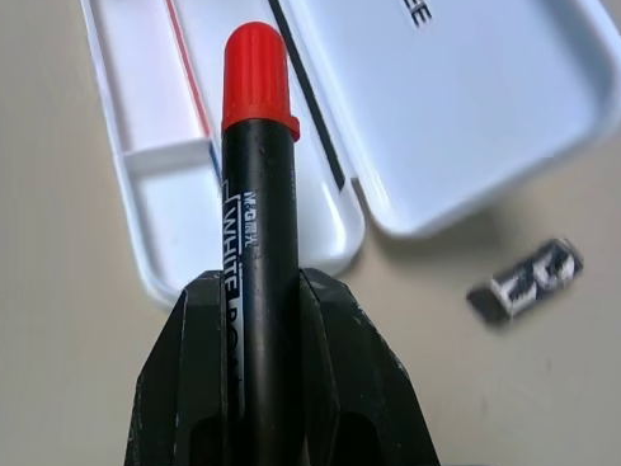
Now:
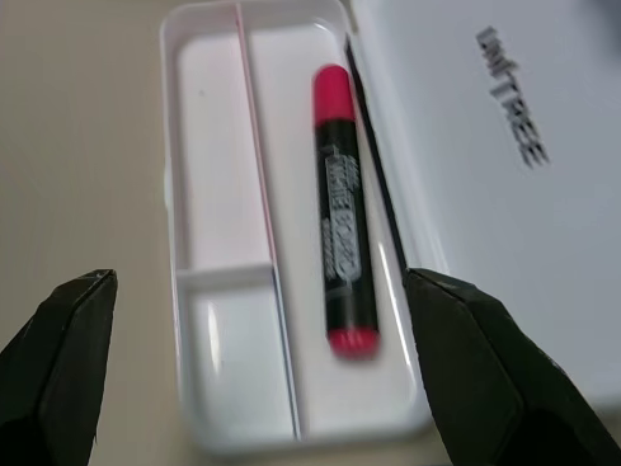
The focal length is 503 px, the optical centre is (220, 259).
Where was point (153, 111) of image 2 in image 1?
[71, 14]
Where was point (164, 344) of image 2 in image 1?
[116, 225]
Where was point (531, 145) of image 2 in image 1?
[419, 8]
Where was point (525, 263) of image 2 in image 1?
[421, 107]
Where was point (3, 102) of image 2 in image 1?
out of view
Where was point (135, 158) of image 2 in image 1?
[60, 59]
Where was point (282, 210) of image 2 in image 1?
[210, 97]
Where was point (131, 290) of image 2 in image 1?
[76, 180]
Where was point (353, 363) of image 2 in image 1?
hidden
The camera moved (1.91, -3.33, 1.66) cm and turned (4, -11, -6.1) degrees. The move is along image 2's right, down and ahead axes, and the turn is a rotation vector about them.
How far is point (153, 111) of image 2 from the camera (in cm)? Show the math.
Match in image 1: (71, 14)
Lens distortion: small
Corrected for the turn = (71, 14) rotated by (-4, 11, 6.1) degrees = (197, 55)
Parallax in y = 55 - 111 = -56 px
Pixels from centre = 55 - 259 = -204 px
Depth = (focal length * move down - pixels from centre * move ahead) / parallax = (503 * (-3.33) - (-204) * 1.66) / (-56) = (-1674.99 - (-338.64)) / (-56) = -1336.35 / (-56) = 23.9 cm
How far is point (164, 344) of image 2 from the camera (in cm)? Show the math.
Match in image 1: (116, 225)
Lens distortion: small
Corrected for the turn = (116, 225) rotated by (-4, 11, 6.1) degrees = (216, 255)
Parallax in y = 255 - 344 = -89 px
Pixels from centre = 255 - 259 = -4 px
Depth = (focal length * move down - pixels from centre * move ahead) / parallax = (503 * (-3.33) - (-4) * 1.66) / (-89) = (-1674.99 - (-6.64)) / (-89) = -1668.35 / (-89) = 18.7 cm
